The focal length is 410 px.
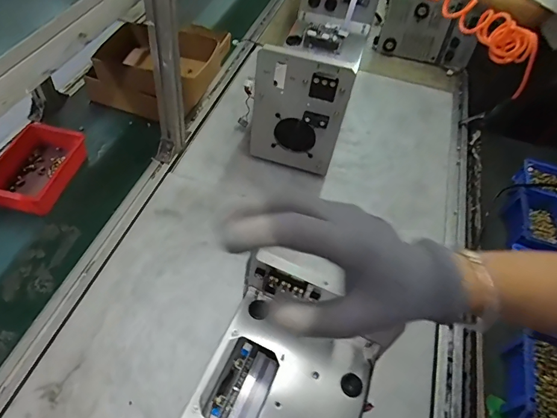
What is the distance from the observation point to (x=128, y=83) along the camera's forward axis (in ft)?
3.01

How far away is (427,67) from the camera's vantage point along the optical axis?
1.26 meters

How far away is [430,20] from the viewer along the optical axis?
1214mm

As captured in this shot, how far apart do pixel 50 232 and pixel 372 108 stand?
2.662 feet

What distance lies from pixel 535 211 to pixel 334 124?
442 mm

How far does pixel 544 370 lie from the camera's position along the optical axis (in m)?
0.63

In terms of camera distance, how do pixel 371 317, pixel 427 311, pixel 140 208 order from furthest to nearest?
pixel 140 208
pixel 427 311
pixel 371 317

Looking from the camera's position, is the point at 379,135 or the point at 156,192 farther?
the point at 379,135

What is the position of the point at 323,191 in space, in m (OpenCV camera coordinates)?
(0.095, -0.037, 0.890)

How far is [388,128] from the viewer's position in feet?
3.43

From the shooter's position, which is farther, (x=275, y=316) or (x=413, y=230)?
(x=413, y=230)

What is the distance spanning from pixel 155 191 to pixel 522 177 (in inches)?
30.87

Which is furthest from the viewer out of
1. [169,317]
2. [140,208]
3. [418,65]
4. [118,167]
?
[418,65]

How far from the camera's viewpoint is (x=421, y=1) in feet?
3.81

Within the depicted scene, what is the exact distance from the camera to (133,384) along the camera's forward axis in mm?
604

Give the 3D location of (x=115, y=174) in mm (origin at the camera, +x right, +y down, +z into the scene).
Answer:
(-368, -78, 890)

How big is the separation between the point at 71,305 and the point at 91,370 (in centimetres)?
12.1

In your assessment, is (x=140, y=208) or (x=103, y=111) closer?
(x=140, y=208)

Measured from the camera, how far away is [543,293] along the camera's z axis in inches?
12.53

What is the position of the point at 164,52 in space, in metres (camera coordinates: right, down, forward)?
(-0.212, -0.290, 0.734)

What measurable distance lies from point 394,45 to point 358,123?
37.9cm

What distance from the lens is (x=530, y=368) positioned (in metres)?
0.63

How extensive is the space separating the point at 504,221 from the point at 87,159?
90.2 centimetres
